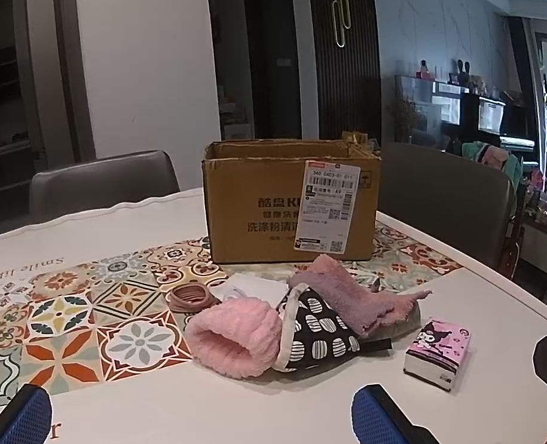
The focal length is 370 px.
(1) Which one is more in the foreground, the spot at pixel x=86, y=276 or the spot at pixel x=312, y=431?
Solution: the spot at pixel x=312, y=431
(2) Range to the spot at pixel x=116, y=143 in mm?
Solution: 1476 millimetres
(3) How far apart, point to point, are the spot at pixel x=116, y=143 and the spot at pixel x=90, y=76 in mm?
Solution: 327 millimetres
(4) How far into the scene is the spot at pixel x=79, y=136, counting from the camera in mm?
Solution: 1408 millimetres
(5) In terms of depth, which comes first from the camera: the spot at pixel x=246, y=212 or the spot at pixel x=506, y=212?
Solution: the spot at pixel x=246, y=212
